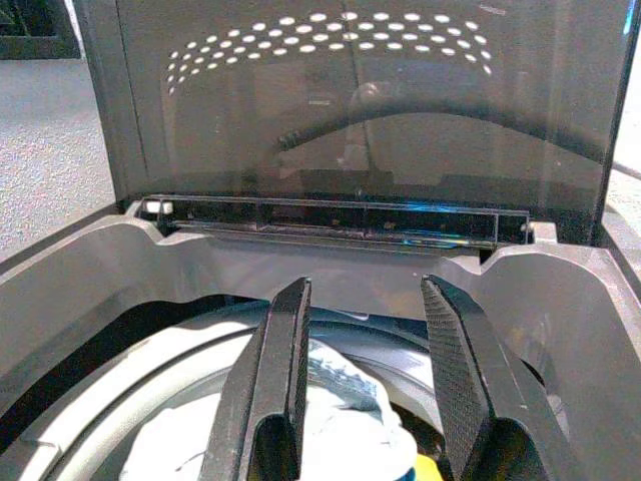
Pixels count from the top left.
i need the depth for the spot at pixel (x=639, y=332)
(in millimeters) 195
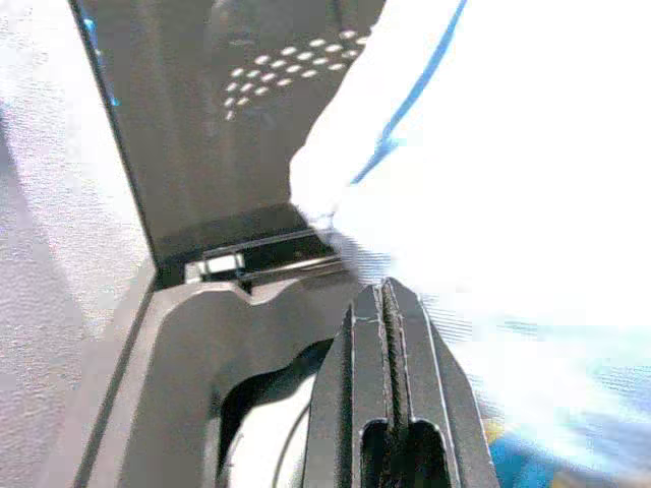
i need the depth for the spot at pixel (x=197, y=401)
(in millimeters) 270
